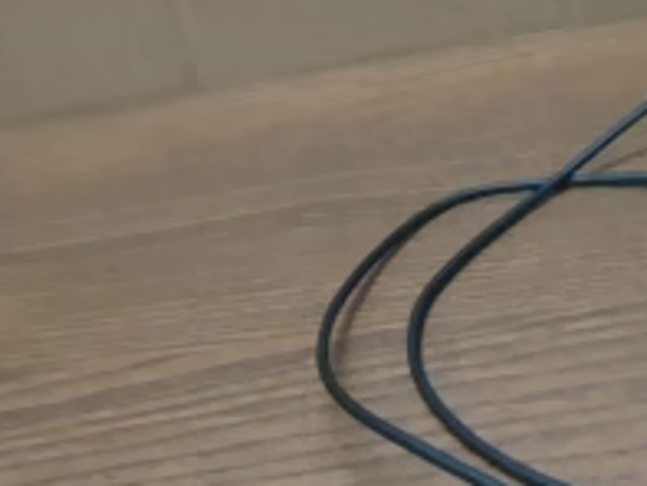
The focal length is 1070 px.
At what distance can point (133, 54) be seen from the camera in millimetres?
651

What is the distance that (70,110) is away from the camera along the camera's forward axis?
2.217 feet

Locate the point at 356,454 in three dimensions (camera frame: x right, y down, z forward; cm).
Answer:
(1.1, 6.9, 36.6)

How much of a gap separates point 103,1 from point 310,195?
21.3cm

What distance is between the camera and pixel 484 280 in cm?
43.0

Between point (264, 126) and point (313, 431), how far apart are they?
0.819ft

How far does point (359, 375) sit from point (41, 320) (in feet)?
0.52

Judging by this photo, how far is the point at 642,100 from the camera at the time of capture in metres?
0.52

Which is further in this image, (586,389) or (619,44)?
(619,44)

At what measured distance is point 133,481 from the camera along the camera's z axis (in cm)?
37.9

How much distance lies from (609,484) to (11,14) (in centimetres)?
46.8

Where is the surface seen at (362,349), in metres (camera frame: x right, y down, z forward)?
(0.015, 0.039, 0.412)

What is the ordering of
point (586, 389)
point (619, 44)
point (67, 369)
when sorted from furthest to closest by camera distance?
point (619, 44) → point (67, 369) → point (586, 389)

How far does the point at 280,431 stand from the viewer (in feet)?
1.26

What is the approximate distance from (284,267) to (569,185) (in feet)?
0.43

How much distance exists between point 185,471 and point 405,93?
0.915ft

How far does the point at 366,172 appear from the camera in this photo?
522 mm

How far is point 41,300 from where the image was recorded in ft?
1.62

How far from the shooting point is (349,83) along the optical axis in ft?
2.01

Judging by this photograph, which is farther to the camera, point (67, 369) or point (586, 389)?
point (67, 369)

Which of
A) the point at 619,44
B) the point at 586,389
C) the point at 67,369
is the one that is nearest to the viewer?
the point at 586,389

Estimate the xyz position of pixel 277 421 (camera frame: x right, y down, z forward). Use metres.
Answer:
(-0.016, 0.062, 0.389)
